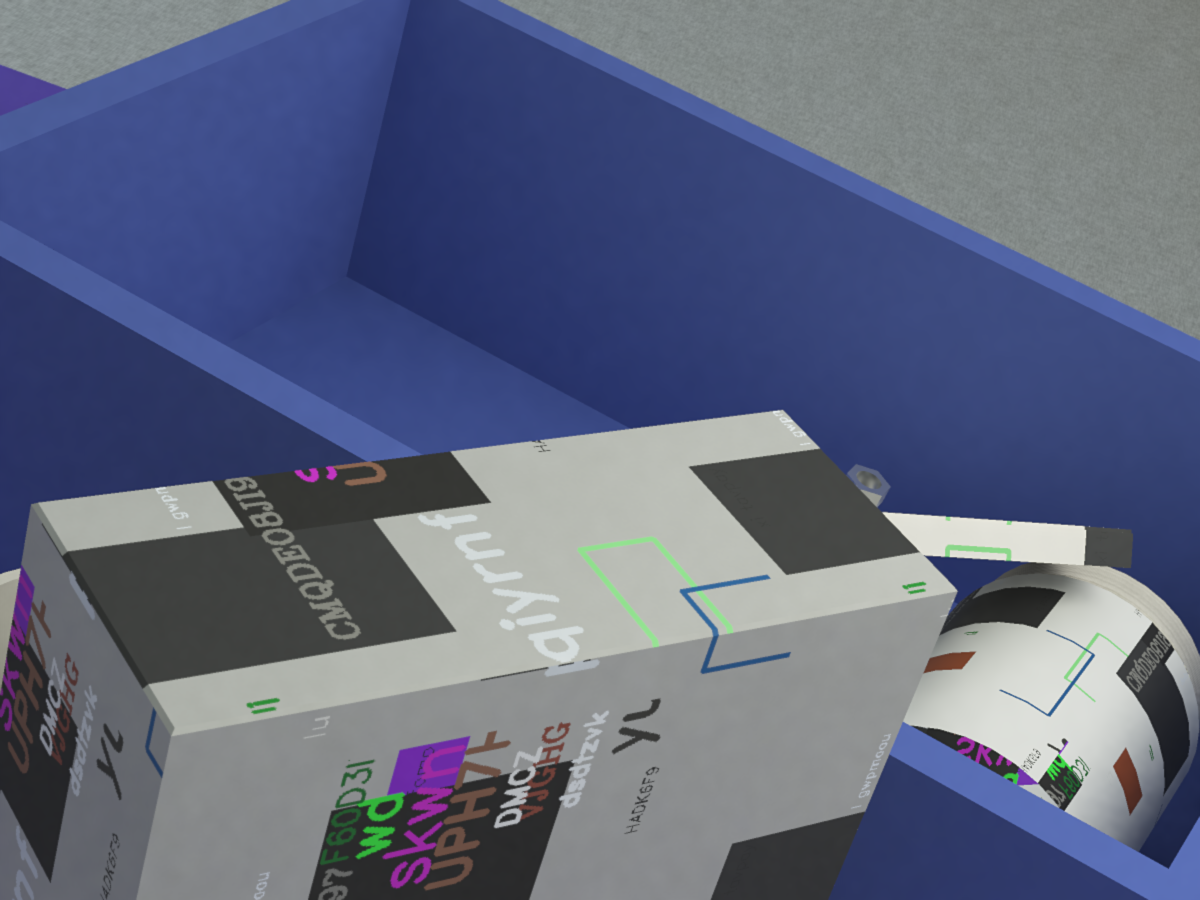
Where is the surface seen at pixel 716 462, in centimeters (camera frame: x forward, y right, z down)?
(47.5, 2.2, 0.2)

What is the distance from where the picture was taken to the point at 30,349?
0.63m

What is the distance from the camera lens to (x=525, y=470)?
0.46 m

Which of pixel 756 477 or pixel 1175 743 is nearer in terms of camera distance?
pixel 756 477

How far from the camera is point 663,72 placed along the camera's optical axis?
3.47 meters

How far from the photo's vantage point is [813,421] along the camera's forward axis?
32.39 inches

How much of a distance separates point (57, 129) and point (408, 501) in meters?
0.29

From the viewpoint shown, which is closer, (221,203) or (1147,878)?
(1147,878)

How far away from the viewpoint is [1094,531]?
0.68 meters

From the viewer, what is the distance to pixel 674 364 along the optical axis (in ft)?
2.76

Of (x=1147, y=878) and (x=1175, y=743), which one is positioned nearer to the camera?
(x=1147, y=878)

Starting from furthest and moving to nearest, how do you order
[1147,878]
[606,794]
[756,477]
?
1. [1147,878]
2. [756,477]
3. [606,794]

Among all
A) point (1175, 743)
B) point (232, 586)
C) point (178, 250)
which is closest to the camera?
point (232, 586)

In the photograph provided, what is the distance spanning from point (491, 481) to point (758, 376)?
1.261 feet

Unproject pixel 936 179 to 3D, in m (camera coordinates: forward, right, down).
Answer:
(3.409, 0.459, -0.369)

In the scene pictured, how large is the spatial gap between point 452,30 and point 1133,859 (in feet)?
1.33

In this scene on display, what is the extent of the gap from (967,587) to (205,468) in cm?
29.7

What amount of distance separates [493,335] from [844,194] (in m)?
0.15

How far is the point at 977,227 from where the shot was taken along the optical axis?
10.882 ft

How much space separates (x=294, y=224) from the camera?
84.0 cm

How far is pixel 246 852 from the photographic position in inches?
15.72

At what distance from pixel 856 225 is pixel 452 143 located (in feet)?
0.49

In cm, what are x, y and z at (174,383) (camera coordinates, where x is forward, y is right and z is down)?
(61.4, -10.4, -1.6)
